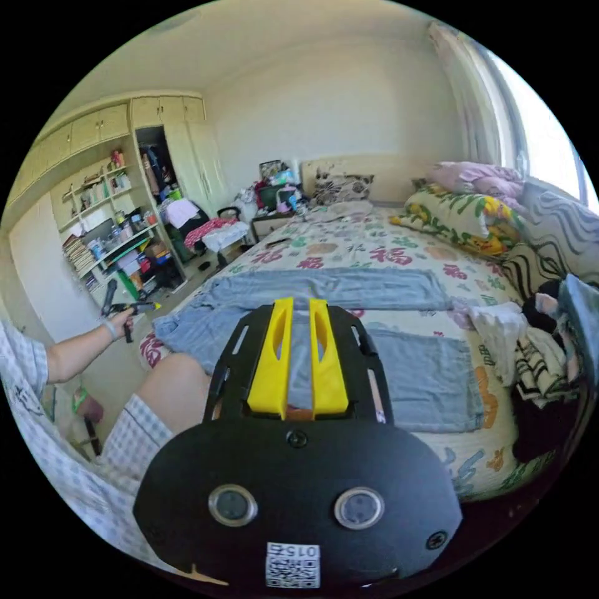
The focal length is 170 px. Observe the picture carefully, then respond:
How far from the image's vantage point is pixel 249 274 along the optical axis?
831mm

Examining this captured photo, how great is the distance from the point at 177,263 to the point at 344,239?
217.0 cm

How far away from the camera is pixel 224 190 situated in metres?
2.516

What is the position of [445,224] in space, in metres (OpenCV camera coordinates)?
(0.972, -0.519, 0.826)

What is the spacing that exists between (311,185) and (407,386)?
7.861 ft

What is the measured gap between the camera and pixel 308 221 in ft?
5.060

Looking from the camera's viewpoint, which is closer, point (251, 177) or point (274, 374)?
point (274, 374)

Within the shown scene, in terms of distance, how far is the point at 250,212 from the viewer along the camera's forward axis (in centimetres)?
212.9

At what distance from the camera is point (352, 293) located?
56.8 centimetres

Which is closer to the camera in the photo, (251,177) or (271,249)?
(271,249)

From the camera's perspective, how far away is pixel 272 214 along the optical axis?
202.9cm

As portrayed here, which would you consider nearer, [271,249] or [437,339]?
[437,339]

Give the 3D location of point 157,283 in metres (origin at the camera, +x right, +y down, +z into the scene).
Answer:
(-2.058, -0.306, 2.098)

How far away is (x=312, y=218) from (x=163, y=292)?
2.218 m

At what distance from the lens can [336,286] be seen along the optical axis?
624mm

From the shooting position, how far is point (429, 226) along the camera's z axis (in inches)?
37.74

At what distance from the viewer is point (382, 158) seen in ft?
4.985

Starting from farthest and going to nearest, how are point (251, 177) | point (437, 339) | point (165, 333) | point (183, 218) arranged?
point (251, 177)
point (183, 218)
point (165, 333)
point (437, 339)

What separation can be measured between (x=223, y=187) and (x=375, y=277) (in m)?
3.088

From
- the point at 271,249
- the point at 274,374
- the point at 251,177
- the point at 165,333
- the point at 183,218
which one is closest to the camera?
the point at 274,374

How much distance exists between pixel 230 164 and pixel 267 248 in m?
2.390

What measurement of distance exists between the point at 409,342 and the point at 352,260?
490 mm

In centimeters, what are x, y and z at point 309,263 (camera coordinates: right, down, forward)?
(5.9, -19.4, 82.0)
